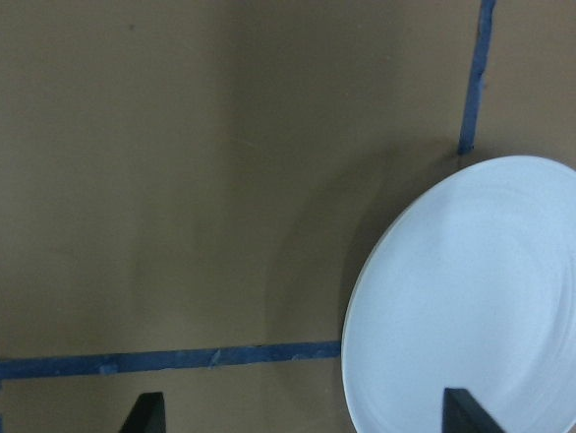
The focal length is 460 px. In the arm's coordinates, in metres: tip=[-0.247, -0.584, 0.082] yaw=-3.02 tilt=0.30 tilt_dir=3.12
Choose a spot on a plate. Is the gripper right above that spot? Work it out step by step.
Plate: at (461, 302)
Where the gripper would land: (242, 325)
Offset right in the image ≈ 0.136 m
Offset up in the image ≈ -0.002 m
Image right, in the arm's axes = (cos(yaw), sin(yaw)) = (cos(-3.02), sin(-3.02)) = (-0.993, -0.121)
Image up, in the arm's axes = (-sin(yaw), cos(yaw)) = (0.121, -0.993)
Move = offset right × image right + offset up × image up = 0.136 × (-0.993, -0.121) + (-0.002) × (0.121, -0.993) = (-0.135, -0.014) m
Target = tip + move = (-0.247, -0.584) + (-0.135, -0.014) = (-0.382, -0.598) m
Length of the move = √((-0.135)² + (-0.014)²) = 0.136 m
Lined up (within 0.02 m)? 0.136 ≥ 0.02, so no
